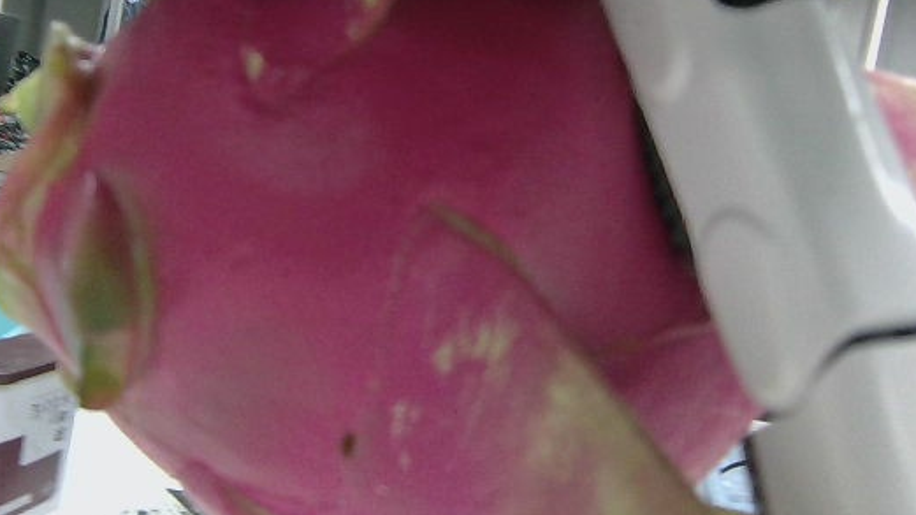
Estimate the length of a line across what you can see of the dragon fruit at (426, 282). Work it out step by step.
Real span ≈ 7.0 cm
Opposite edges: (74, 386), (662, 214)
Apparent span = √((662 - 74)² + (386 - 214)²) = 613 px
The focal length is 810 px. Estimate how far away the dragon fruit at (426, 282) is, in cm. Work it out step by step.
Distance from the camera = focal length · real span / apparent span = 810 · 7.0 / 613 = 9.2 cm
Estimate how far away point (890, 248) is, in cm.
6.6
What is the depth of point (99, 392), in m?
0.095
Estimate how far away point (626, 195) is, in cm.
8.8
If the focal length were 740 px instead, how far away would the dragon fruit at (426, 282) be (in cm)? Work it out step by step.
Distance from the camera = focal length · real span / apparent span = 740 · 7.0 / 613 = 8.5 cm
